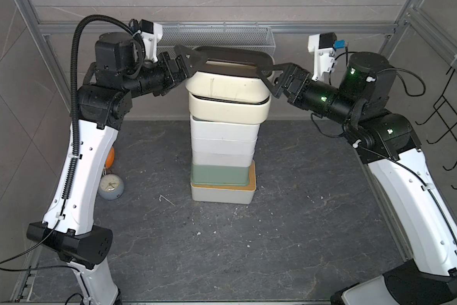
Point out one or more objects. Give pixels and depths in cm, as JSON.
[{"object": "front bamboo lid tissue box", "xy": [202, 146], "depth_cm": 78.1}, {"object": "small bamboo lid tissue box", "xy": [209, 158], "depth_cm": 82.7}, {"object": "large bamboo lid tissue box", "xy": [228, 194], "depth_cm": 93.2}, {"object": "green tissue box", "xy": [201, 174], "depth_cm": 88.5}]
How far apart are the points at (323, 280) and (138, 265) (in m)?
0.546
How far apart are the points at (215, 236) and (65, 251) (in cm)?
55.0
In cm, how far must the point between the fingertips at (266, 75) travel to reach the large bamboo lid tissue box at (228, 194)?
45.5
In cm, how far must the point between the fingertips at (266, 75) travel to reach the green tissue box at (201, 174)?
39.6
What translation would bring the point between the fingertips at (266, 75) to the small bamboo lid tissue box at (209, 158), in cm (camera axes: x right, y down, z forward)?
-11.6, 19.1, 22.1
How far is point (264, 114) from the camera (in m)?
0.678
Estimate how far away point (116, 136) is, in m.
0.496
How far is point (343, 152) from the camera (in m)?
1.130
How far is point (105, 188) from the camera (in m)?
0.966
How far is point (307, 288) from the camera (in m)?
0.808
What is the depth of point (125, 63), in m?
0.489
